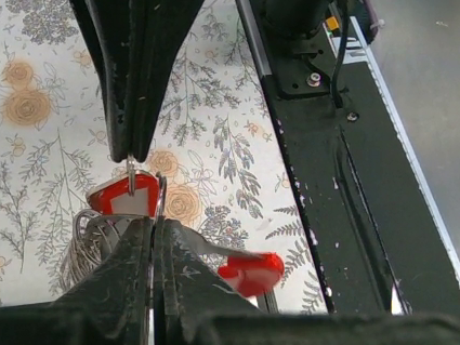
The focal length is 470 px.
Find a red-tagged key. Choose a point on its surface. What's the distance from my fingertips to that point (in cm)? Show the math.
Where the fingertips would meet: pixel (158, 230), depth ≈ 14.9 cm
Red-tagged key: pixel (110, 199), depth ≈ 16.2 cm
Ahead = object depth − fingertip depth = 16.2 − 14.9 = 1.3 cm
Right of the fingertips ≈ -1.7 cm
Down from the fingertips ≈ -0.9 cm
Distance = √(ahead² + right² + down²) = √(1.3² + (-1.7)² + (-0.9)²) = 2.3 cm
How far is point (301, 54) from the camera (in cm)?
48.4
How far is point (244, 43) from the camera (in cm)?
50.2
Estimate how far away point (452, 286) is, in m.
0.401
